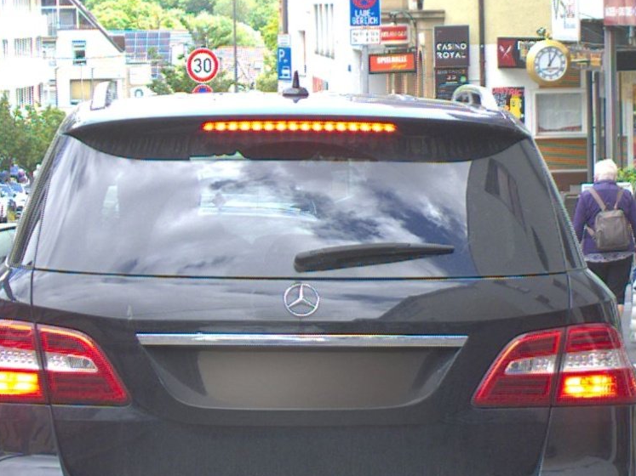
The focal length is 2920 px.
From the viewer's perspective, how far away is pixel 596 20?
162 feet

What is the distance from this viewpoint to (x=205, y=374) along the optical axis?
7.38 metres

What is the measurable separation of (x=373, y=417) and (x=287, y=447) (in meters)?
0.23

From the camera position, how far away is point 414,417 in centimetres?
745

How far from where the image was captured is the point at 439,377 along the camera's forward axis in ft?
24.3

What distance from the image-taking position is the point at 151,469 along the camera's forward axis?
733cm

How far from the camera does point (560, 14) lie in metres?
57.1

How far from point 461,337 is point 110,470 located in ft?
3.11

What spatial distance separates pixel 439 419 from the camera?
7406mm

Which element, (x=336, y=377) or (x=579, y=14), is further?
(x=579, y=14)

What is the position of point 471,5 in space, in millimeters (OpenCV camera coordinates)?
(2985, -4514, 56968)

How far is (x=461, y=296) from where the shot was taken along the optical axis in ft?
24.3

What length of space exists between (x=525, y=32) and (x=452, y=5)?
1516mm

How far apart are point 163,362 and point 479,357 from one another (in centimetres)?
81

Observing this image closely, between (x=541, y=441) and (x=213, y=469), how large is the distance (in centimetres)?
84

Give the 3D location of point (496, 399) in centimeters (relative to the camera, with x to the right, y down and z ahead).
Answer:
(45, 40, 729)

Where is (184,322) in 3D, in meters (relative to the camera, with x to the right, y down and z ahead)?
(-0.34, 0.21, 7.35)

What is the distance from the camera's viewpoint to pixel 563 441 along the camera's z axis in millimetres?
7431

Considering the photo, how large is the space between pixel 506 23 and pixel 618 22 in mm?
4455
